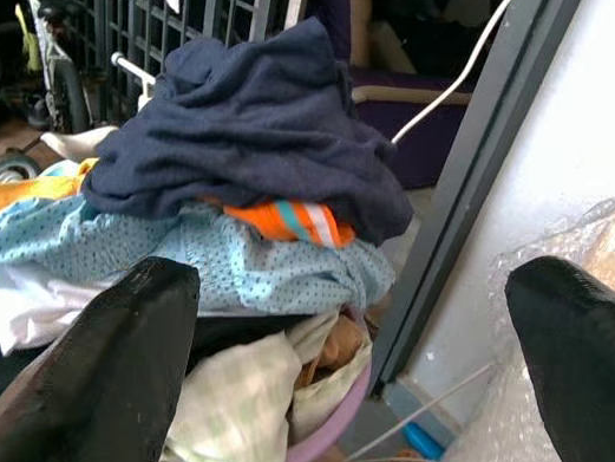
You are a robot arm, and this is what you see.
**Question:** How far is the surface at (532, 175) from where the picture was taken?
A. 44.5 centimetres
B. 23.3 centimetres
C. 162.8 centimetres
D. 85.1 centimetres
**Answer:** D

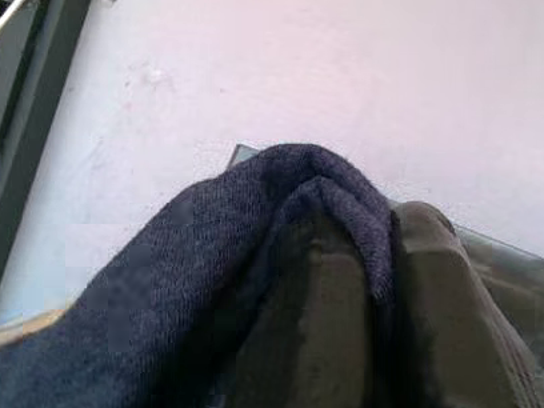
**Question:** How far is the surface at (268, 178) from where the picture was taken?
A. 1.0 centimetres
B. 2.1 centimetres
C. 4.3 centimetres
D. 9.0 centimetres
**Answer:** D

